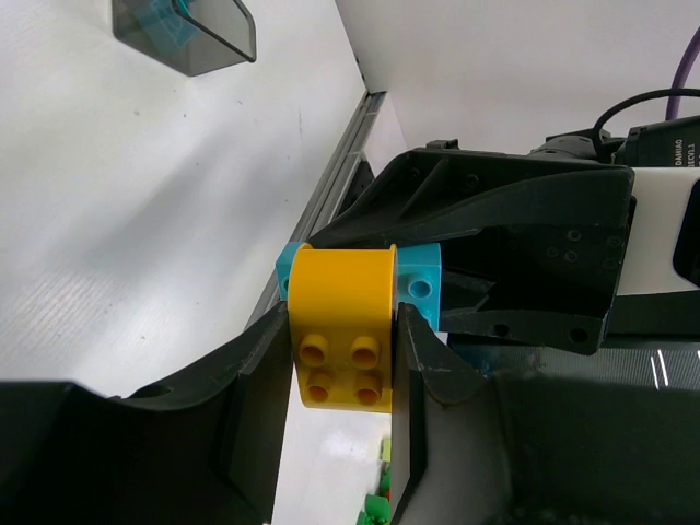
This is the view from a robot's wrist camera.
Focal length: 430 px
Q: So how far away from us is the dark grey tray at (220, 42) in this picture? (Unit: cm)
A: 29
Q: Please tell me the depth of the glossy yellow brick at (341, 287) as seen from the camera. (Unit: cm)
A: 13
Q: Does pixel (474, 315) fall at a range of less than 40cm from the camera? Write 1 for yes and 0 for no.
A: 1
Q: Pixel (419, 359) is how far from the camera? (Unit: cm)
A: 9
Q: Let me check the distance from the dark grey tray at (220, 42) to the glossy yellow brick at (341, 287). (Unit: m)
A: 0.25
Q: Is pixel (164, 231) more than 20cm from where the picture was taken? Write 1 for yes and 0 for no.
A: 1
